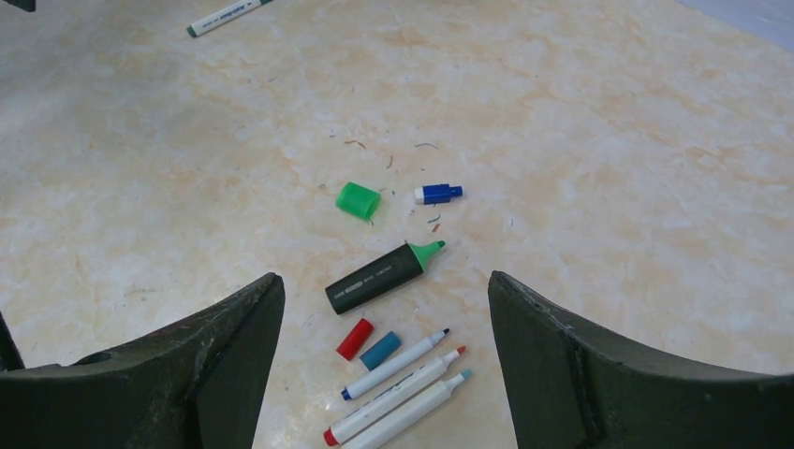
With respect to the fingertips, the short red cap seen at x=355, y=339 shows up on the left side of the frame.
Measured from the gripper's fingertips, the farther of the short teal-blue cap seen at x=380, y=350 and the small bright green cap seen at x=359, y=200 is the small bright green cap.
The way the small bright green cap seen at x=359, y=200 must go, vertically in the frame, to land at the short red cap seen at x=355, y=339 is down.
